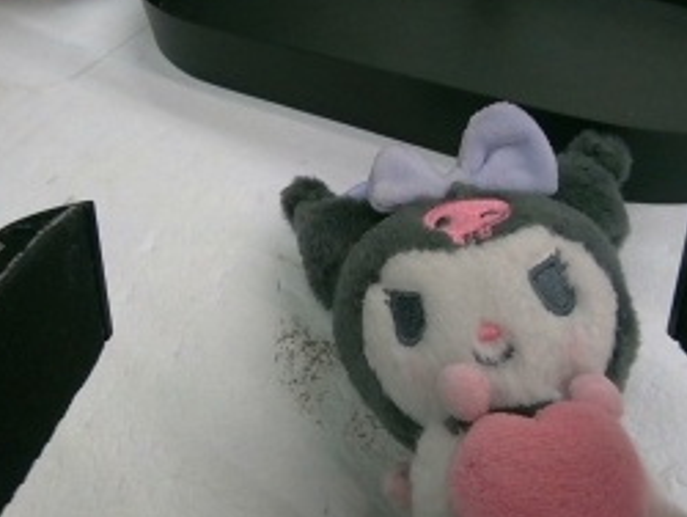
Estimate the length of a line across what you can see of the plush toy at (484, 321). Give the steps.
True span: about 6.0 cm
Endpoints: (333, 331), (632, 313)
Span in the image = sqrt((632 - 333)^2 + (331 - 313)^2) = 300 px
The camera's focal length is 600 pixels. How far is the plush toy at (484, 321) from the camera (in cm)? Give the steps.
Depth = focal length * true span / span in the image = 600 * 6.0 / 300 = 12.0 cm
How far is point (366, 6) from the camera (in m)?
0.283
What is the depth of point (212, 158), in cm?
22.1
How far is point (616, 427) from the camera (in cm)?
9.6
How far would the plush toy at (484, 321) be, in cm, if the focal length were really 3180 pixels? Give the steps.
Depth = focal length * true span / span in the image = 3180 * 6.0 / 300 = 63.6 cm
